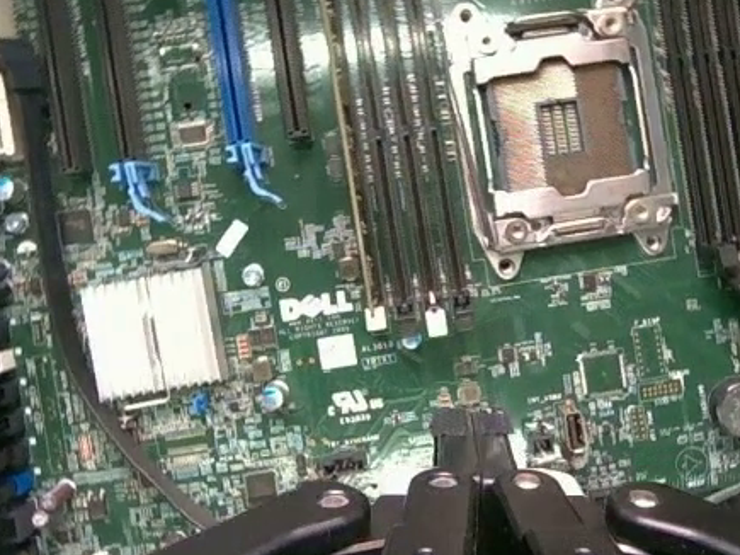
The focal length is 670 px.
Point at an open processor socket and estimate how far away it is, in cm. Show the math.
Position in the image: (560, 128)
Endpoints: (542, 14), (578, 241)
Size in pixels = √((578 − 542)² + (241 − 14)²) = 230 px
Physical size ≈ 8.4 cm
Depth = focal length × physical size ÷ size in pixels = 670 × 8.4 ÷ 230 = 24.5 cm
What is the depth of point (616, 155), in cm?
24.8
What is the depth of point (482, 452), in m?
0.133
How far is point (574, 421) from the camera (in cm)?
24.0
